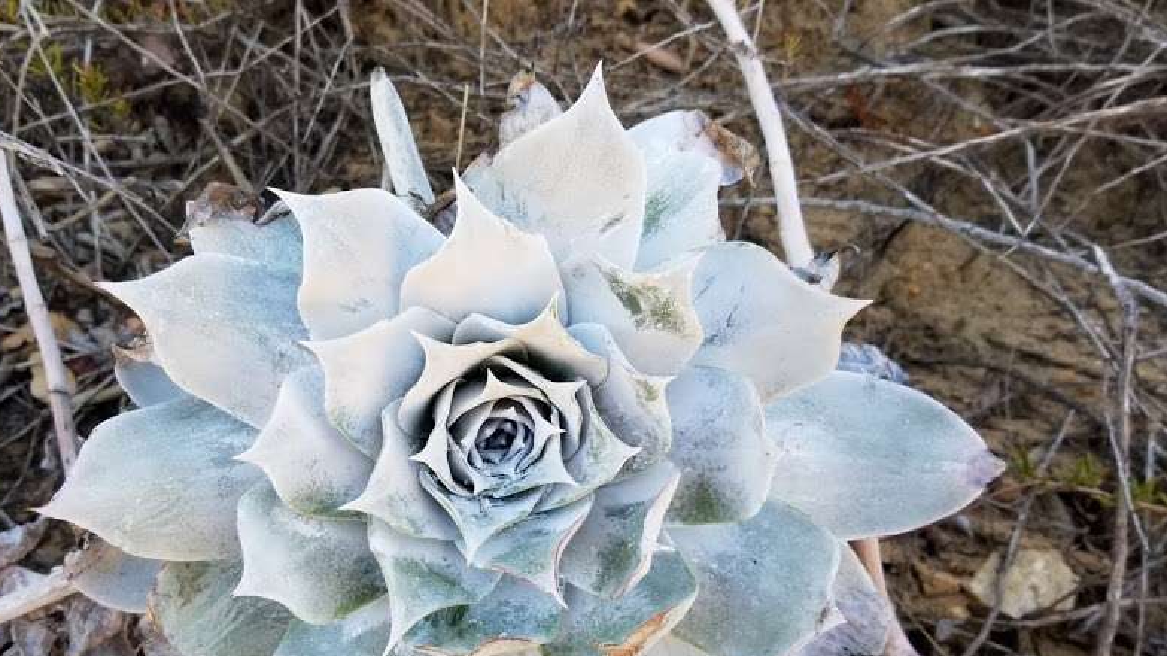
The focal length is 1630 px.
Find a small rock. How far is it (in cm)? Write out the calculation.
Pixel: (1026, 583)
Edges: (968, 588), (1076, 580)
Size in pixels = √((1076 − 968)² + (588 − 580)²) = 108 px
Real size ≈ 4.5 cm
Depth = focal length × real size / size in pixels = 1630 × 4.5 / 108 = 67.9 cm
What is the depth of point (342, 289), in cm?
46.2
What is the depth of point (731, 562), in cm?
48.9
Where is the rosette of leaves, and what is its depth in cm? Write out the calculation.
Pixel: (503, 471)
Edges: (52, 509), (975, 440)
Size in pixels = √((975 − 52)² + (509 − 440)²) = 926 px
Real size ≈ 26.8 cm
Depth = focal length × real size / size in pixels = 1630 × 26.8 / 926 = 47.2 cm
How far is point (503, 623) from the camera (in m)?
0.459
